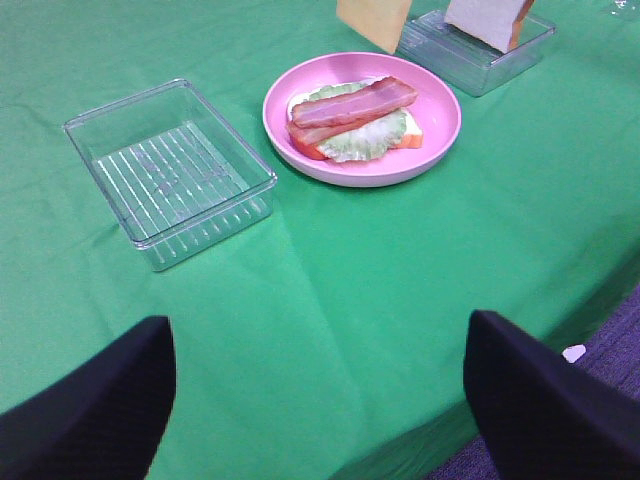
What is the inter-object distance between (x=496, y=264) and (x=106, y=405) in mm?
398

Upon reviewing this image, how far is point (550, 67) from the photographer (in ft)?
2.059

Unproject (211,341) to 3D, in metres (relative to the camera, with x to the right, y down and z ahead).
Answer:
(-0.083, 0.096, 0.386)

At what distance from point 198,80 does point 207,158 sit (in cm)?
14.5

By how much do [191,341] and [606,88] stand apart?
555mm

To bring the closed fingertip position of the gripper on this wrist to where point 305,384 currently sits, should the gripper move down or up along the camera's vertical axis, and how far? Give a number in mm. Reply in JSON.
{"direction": "down", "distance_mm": 91}

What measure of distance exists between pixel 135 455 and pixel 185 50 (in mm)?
639

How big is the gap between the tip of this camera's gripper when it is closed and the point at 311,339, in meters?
0.274

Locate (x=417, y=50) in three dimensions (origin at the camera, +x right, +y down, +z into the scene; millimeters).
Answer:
(126, -213, 629)

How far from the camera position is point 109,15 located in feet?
2.364

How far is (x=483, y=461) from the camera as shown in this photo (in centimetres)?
97.7

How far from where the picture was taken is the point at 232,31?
2.268 feet

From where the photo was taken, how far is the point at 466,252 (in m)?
0.441

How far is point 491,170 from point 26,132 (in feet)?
1.656

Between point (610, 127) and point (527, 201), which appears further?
point (610, 127)

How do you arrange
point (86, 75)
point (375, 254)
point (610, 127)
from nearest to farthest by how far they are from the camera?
1. point (375, 254)
2. point (610, 127)
3. point (86, 75)

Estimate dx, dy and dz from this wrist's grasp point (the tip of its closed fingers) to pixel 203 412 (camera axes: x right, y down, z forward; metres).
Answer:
(-0.081, 0.106, 0.231)

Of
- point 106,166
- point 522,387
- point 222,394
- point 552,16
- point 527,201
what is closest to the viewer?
point 522,387

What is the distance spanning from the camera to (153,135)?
54.7cm

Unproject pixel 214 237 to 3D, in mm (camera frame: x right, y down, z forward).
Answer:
(-93, 17, 443)

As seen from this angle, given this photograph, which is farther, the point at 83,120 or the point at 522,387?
the point at 83,120

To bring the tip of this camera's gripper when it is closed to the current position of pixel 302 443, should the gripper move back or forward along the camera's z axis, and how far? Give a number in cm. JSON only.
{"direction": "forward", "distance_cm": 21.7}

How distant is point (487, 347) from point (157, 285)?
359 millimetres

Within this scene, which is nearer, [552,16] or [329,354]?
[329,354]

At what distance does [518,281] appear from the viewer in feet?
1.386

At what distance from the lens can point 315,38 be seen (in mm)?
678

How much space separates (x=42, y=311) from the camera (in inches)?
15.95
